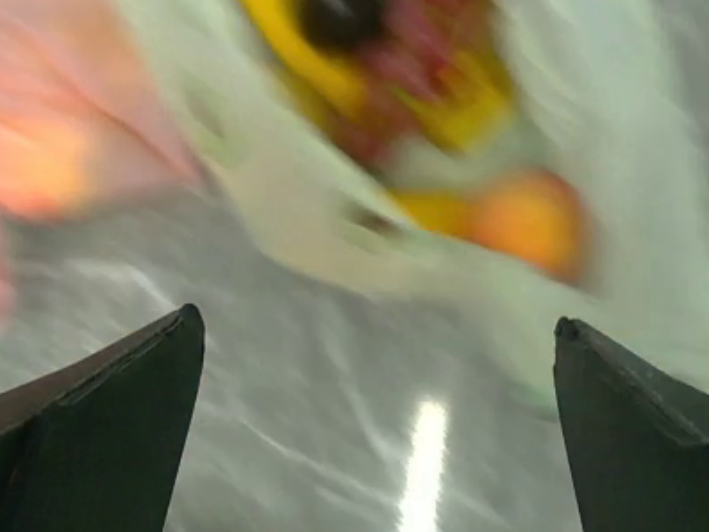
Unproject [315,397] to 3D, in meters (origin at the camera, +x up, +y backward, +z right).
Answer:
(-0.080, -0.432, -0.023)

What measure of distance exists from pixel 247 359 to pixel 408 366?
4.04 inches

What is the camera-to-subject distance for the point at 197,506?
437 mm

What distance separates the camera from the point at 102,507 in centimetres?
10.7

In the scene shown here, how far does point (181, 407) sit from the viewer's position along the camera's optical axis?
138mm

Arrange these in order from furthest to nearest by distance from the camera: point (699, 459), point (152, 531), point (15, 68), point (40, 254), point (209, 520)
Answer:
point (40, 254) > point (209, 520) > point (15, 68) > point (152, 531) > point (699, 459)

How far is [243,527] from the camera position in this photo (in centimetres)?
42.8

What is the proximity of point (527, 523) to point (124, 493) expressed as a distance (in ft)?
1.062

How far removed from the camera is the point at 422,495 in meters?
0.405

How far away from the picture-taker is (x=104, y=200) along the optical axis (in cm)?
42.7

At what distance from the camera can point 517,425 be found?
39.9cm

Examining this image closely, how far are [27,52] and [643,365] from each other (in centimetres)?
37.4

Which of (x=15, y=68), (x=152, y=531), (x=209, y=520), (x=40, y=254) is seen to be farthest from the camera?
(x=40, y=254)

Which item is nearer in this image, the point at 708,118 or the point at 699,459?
the point at 699,459

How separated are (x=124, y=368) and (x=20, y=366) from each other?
42.0 centimetres

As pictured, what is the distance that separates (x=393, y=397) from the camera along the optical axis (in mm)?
420

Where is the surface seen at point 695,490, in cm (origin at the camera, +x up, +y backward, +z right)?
(-2.5, -7.6, 3.8)

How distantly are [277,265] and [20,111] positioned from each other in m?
0.170

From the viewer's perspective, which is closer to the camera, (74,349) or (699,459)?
(699,459)

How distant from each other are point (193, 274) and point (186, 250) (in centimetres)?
1.7

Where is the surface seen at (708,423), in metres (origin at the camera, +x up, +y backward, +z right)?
(-0.020, -0.087, 0.045)

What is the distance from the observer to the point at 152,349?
0.410 ft
